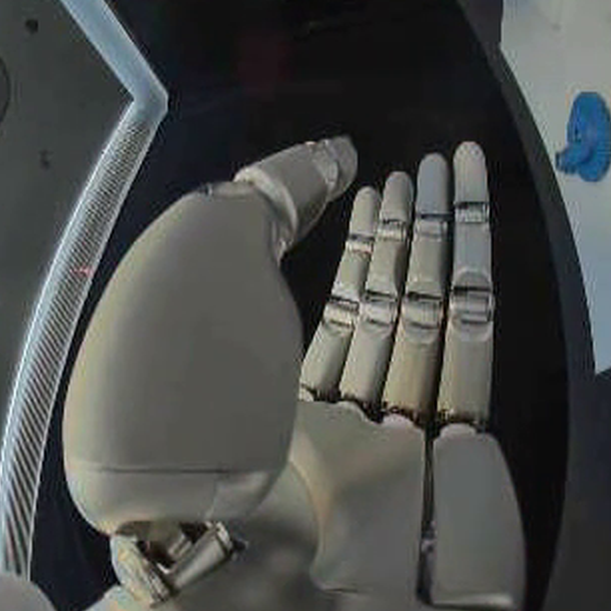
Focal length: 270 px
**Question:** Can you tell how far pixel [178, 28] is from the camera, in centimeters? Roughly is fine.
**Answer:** It's 109 cm away.

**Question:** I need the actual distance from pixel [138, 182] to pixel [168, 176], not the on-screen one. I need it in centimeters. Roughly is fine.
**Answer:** They're about 33 cm apart.

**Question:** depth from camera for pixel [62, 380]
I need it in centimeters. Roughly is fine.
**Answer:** That's 110 cm.

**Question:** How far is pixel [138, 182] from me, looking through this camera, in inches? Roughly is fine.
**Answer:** Close to 51 in.

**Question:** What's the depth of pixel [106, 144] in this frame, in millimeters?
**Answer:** That's 1194 mm.

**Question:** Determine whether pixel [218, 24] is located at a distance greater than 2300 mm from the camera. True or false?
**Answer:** False.

